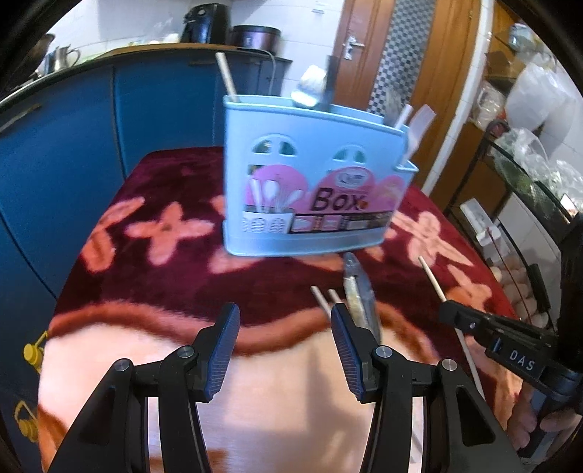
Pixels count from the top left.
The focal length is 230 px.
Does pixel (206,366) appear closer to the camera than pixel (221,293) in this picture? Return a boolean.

true

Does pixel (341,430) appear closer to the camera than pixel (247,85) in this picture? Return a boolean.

true

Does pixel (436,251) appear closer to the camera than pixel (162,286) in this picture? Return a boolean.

false

